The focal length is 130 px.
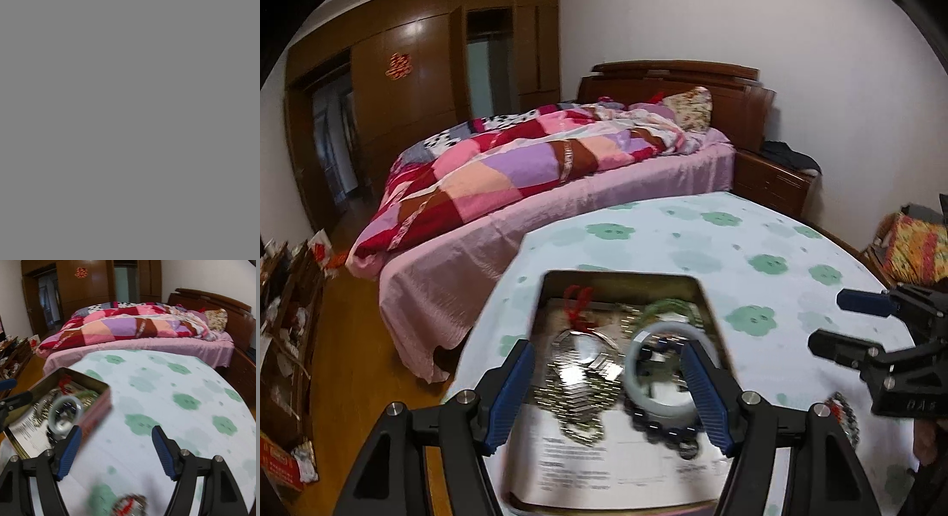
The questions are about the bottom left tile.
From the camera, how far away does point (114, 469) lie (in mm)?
159

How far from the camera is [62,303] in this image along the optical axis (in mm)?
2288

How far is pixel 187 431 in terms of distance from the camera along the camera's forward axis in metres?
0.205

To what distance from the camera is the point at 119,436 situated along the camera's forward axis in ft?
0.663

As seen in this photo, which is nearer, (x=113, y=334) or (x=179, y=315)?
(x=113, y=334)

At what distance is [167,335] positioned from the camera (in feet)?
3.095

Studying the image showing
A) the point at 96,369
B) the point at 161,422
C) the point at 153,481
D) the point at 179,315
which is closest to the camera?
the point at 153,481

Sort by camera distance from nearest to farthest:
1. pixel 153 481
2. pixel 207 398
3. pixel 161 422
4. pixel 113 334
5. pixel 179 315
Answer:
pixel 153 481
pixel 161 422
pixel 207 398
pixel 113 334
pixel 179 315

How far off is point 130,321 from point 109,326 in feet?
0.580

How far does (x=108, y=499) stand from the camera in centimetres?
12.2

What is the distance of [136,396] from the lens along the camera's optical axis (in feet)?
0.887

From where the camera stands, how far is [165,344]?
90.2 centimetres

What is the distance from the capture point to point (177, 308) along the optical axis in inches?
66.28

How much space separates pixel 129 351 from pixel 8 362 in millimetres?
1801

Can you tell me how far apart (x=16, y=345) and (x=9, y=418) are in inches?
80.14

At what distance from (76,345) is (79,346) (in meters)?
0.020

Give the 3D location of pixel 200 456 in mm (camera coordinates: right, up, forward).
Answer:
(128, -112, 166)

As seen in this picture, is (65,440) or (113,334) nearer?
(65,440)

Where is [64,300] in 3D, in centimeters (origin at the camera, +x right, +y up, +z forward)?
(-147.2, 219.0, 226.5)

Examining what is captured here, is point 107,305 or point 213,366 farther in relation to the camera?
point 107,305

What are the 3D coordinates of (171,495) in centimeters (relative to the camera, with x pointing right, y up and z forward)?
(6.7, -15.1, 12.3)

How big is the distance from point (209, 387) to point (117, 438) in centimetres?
26.3

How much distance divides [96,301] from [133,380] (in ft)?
10.404
